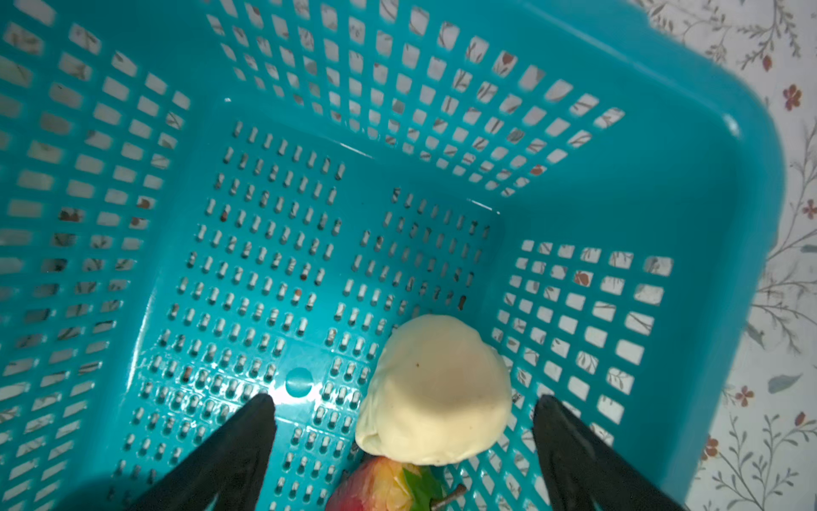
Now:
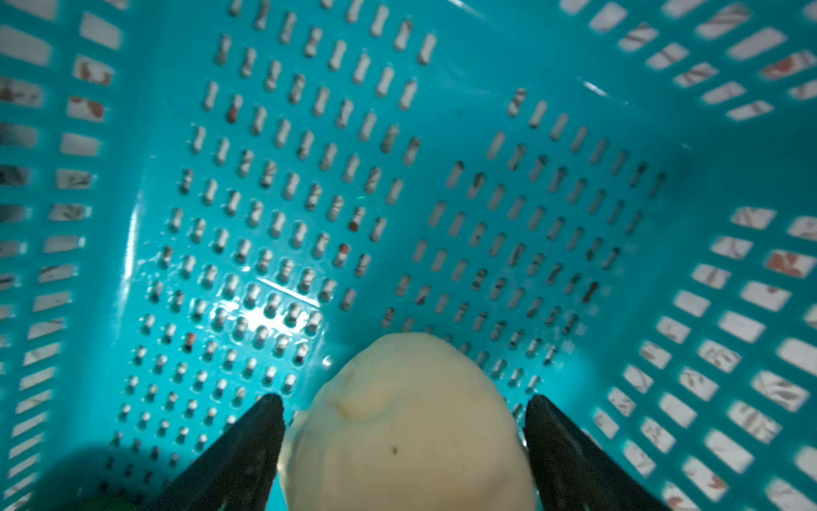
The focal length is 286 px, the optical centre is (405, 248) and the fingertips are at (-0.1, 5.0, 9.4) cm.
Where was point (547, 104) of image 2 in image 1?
[413, 194]
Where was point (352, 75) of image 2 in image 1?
[298, 188]
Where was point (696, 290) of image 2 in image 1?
[514, 292]
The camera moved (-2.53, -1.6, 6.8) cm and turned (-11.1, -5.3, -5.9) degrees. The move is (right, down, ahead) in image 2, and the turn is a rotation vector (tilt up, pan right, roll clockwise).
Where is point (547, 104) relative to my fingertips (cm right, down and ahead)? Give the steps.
Match in image 1: (413, 194)
Lens distortion: small
Corrected for the turn = (413, 194) rotated by (11.1, 5.3, 5.9) degrees = (450, 136)
Shift in x = 450 - 547 = -97 px
Pixels from centre = 450 - 405 = 45 px
Depth = (focal length * move right - pixels from centre * move ahead) / shift = (286 * (-2.53) - 45 * 6.8) / (-97) = (-723.58 - 306) / (-97) = -1029.58 / (-97) = 10.6 cm
Right of the camera ≈ 5.2 cm
Down from the camera ≈ -5.0 cm
From the fingertips = (right, down, depth) - fingertips = (5.2, -5.0, 10.6) - (-0.1, 5.0, 9.4) = (5.3, -10.0, 1.2) cm
If I closed now, would that point be between the fingertips? no
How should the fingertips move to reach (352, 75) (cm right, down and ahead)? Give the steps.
Match in image 1: (298, 188)
Lens distortion: small, but non-square pixels can throw off triangulation
Depth ≈ 10.1 cm
Right of the camera ≈ -1.9 cm
Down from the camera ≈ -5.7 cm
From the fingertips = (right, down, depth) - fingertips = (-1.9, -5.7, 10.1) - (-0.1, 5.0, 9.4) = (-1.8, -10.7, 0.7) cm
If I closed now, would that point be between the fingertips? no
